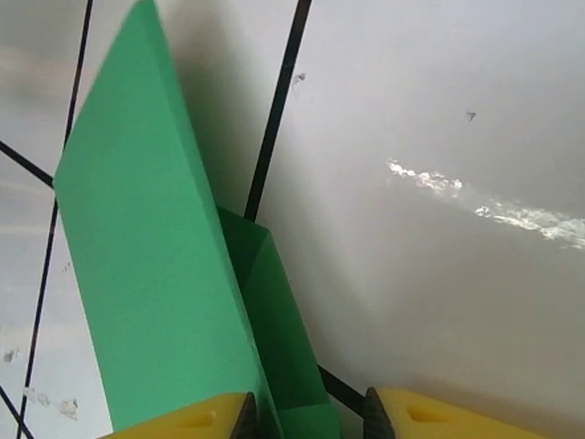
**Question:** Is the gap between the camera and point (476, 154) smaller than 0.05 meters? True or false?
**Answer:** False.

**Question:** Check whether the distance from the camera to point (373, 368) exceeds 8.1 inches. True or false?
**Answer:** False.

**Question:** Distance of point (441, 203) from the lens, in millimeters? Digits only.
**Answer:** 90

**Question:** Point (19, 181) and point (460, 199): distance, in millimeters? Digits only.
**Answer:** 193

